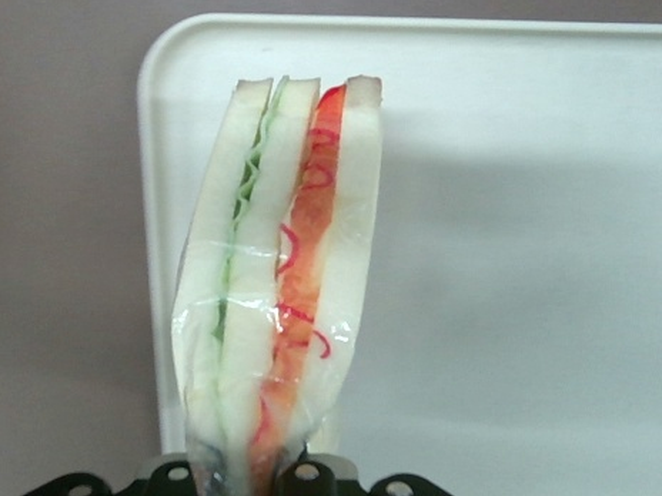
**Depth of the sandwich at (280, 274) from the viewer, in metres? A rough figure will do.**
about 0.12 metres

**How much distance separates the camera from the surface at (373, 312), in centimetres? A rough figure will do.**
about 28 centimetres

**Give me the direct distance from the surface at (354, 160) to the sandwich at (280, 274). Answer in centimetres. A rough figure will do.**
about 3 centimetres

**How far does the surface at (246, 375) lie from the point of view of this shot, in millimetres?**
about 117 millimetres

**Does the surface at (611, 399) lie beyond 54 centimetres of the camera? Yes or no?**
no

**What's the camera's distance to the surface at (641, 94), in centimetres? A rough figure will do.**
about 24 centimetres

